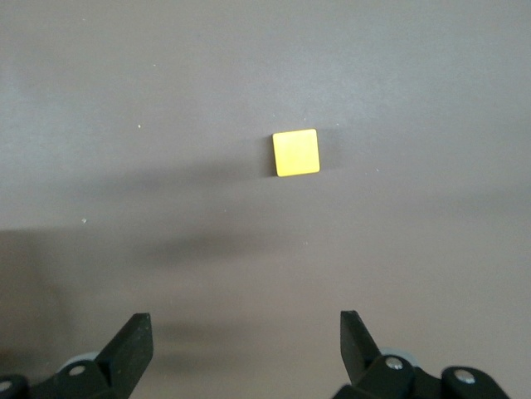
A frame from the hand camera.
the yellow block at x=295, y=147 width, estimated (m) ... 0.050
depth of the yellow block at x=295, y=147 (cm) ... 36.6
